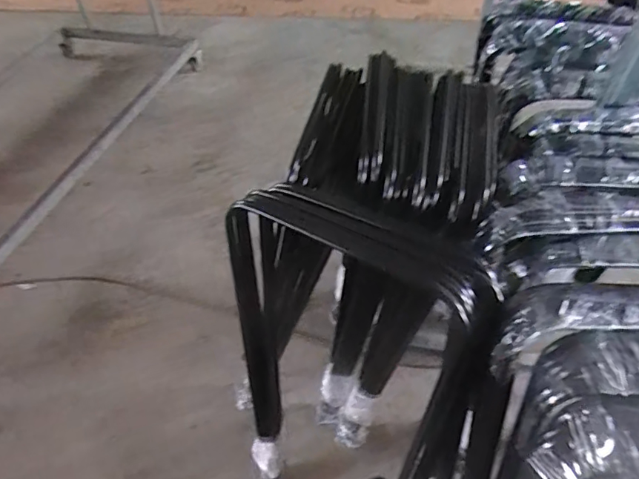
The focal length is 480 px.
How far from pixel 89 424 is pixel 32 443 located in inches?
5.56

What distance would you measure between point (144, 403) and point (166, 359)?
0.132 meters

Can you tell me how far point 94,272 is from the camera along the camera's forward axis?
5.017 feet

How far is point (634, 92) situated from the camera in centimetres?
67.7

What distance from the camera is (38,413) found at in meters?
1.320

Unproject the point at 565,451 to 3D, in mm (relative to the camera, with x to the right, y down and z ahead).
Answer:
(216, 186, 425)

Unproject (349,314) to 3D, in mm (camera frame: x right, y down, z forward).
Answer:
(53, 132, 856)

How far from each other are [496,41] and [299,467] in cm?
101.0

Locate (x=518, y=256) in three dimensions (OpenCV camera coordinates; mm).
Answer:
(229, 20, 555)

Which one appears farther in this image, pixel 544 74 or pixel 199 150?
pixel 199 150

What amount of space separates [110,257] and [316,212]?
1.143 meters

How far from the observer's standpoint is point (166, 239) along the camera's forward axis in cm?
175.1

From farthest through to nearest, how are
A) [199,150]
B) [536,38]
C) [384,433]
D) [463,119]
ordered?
[199,150]
[384,433]
[536,38]
[463,119]

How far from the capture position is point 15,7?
2143 millimetres

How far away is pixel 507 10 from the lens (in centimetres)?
90.8

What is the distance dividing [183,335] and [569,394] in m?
1.183

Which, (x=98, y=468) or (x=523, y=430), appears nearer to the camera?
(x=523, y=430)

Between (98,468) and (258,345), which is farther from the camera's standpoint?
(98,468)

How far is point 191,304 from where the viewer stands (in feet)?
4.867

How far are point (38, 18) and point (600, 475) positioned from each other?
8.313 feet

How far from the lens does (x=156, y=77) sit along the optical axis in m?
1.878

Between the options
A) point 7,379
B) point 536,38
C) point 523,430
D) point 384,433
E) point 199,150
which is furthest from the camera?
point 199,150

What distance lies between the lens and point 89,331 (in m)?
1.457
